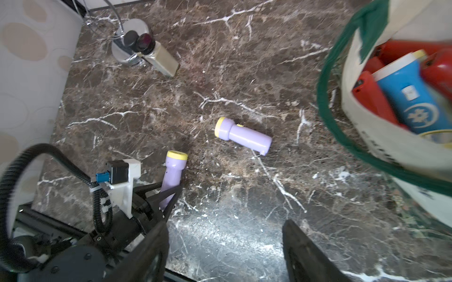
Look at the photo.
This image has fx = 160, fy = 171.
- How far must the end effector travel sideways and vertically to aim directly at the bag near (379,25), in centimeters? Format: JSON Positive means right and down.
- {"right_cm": 13.4, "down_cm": -11.0}
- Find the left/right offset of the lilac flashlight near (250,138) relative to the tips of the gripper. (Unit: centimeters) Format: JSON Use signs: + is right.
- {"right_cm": 5.0}
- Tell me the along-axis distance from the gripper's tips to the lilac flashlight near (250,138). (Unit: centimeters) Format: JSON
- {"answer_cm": 23.1}
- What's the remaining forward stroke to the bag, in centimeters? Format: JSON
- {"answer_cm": 10.5}
